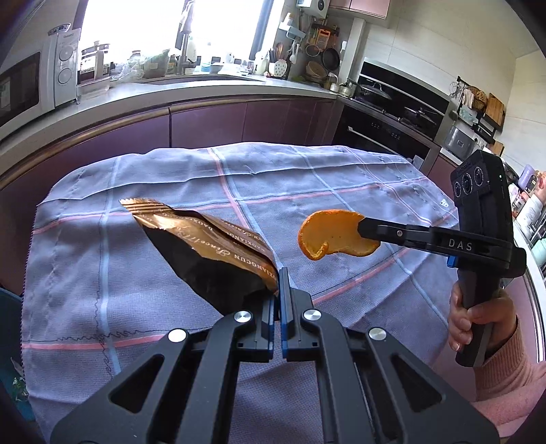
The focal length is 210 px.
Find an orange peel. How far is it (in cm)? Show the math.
Position in the image: (328, 232)
Endpoints: (336, 209), (339, 252)
Span in pixels = sqrt((339 - 336)^2 + (252 - 209)^2) = 43 px
Actual span: about 3.7 cm
Depth = focal length * actual span / span in pixels = 210 * 3.7 / 43 = 18.1 cm
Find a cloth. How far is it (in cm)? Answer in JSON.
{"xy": [103, 295], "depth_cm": 12.7}
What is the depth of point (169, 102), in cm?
46.2
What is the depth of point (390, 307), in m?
0.190
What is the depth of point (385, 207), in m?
0.343
